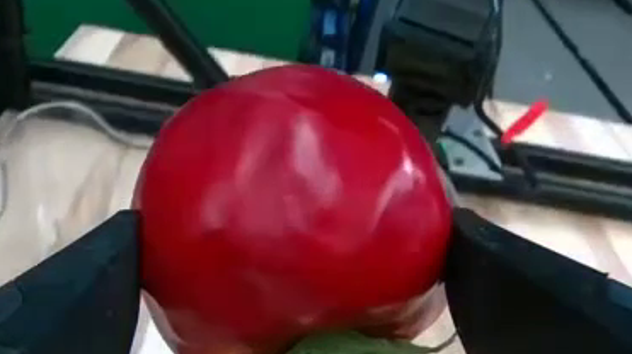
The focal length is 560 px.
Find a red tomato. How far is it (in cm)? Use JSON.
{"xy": [293, 218], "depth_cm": 8.9}
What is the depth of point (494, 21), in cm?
40.7
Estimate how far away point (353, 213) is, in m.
0.090
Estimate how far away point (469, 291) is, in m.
0.097
